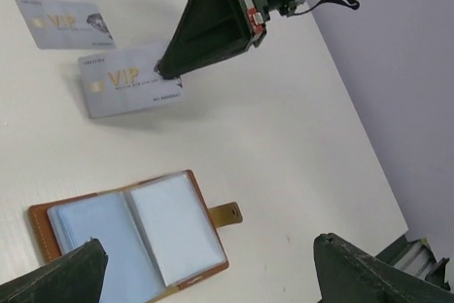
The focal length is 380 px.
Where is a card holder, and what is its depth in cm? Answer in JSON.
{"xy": [147, 213], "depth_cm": 33.5}
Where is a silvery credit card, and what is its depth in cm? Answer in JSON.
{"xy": [60, 23], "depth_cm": 36.0}
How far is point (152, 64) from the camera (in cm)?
33.9
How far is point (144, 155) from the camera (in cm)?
37.3
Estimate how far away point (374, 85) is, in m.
0.771
